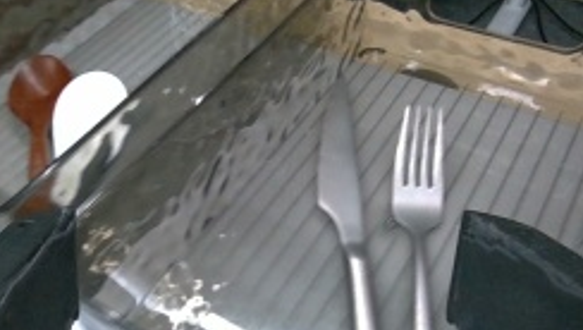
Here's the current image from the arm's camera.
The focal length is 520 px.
How far apart are the spot at (91, 163) and the knife at (345, 235) in real space, point to point? about 0.121 m
Tell me the distance from the viewpoint to the knife at (345, 235). about 0.250 m
What's the depth of the spot at (534, 123) in this frame? about 0.307 m
Along the viewing direction, how far away is the spot at (459, 92)? about 0.325 m
If you measured from the camera, would the spot at (486, 288) or the spot at (120, 65) be closer? the spot at (486, 288)
